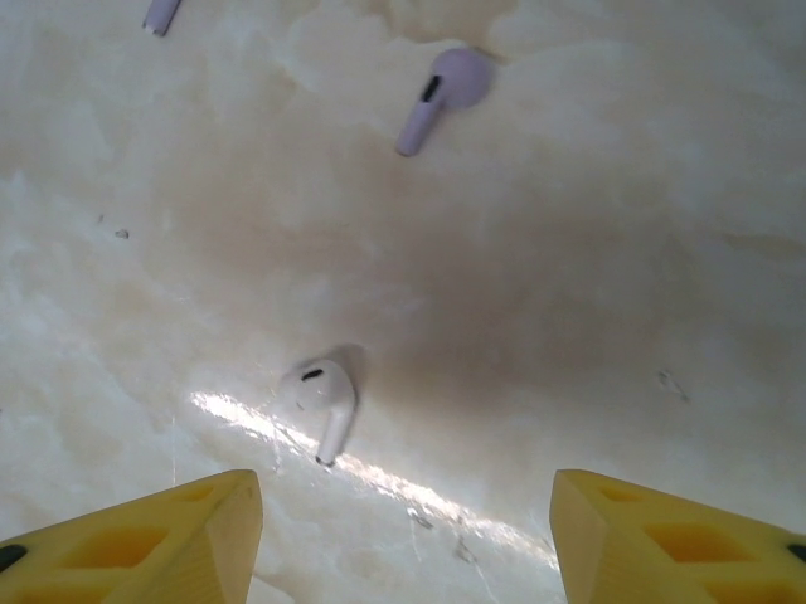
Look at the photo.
How much must you move, and which ways, to put your fingers on the purple earbud at (460,81)? (in centimeters) right 1.6, up 6.9, forward 8.3
Is the white stemmed earbud at (320,386) right of the gripper or left of it? left
